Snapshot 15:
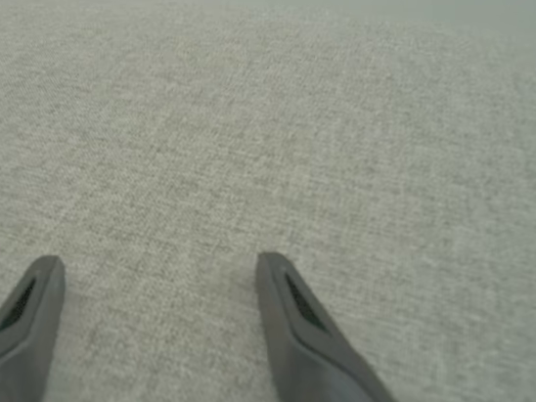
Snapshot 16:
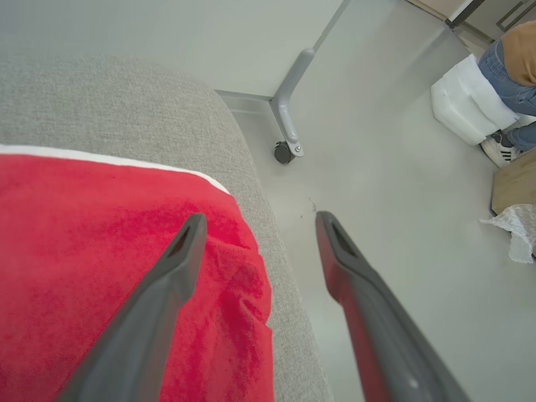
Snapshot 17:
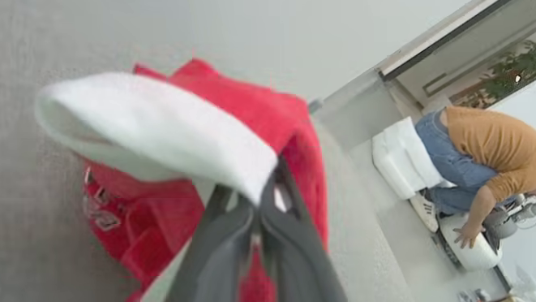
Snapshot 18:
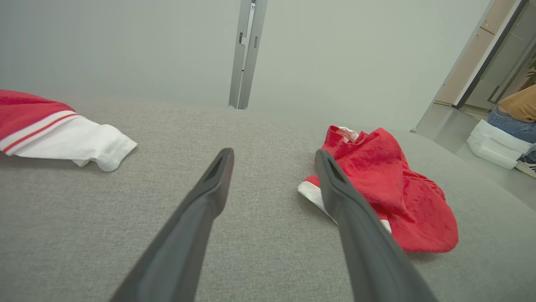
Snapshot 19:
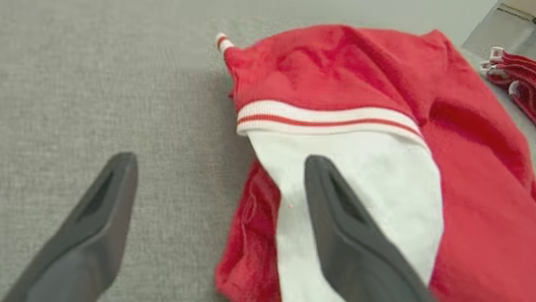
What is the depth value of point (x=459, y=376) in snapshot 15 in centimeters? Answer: About 9.8 centimetres.
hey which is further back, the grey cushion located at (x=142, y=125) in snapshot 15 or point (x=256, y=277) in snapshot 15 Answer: It's the grey cushion located at (x=142, y=125) in snapshot 15.
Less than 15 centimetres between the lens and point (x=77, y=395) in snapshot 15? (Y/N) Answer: Y
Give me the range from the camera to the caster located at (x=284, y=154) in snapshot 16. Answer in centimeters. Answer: Maybe 76.0 centimetres.
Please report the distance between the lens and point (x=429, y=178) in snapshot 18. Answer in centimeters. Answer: Roughly 38.4 centimetres.
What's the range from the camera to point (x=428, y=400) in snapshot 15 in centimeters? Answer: Depth: 9.3 centimetres.
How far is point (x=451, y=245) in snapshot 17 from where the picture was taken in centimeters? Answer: 239.9 centimetres.
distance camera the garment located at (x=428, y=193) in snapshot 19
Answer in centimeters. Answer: Roughly 17.9 centimetres from the viewpoint.
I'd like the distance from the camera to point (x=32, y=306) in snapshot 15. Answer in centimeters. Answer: Somewhere near 8.1 centimetres.
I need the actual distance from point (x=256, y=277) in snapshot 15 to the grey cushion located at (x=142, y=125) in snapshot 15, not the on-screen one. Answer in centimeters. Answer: They're about 6.6 centimetres apart.
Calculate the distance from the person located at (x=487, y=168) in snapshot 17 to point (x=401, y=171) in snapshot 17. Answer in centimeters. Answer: Roughly 43.8 centimetres.
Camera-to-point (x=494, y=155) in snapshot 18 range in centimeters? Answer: I'd say 159.5 centimetres.
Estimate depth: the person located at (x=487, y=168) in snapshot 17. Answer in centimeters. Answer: It's about 216.5 centimetres away.
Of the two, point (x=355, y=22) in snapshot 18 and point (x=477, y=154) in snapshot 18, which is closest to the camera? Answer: Point (x=355, y=22) in snapshot 18 is closest.
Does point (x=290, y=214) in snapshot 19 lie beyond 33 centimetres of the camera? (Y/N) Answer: N
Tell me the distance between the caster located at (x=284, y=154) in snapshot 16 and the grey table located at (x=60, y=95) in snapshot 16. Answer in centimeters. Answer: I get 60.8 centimetres.
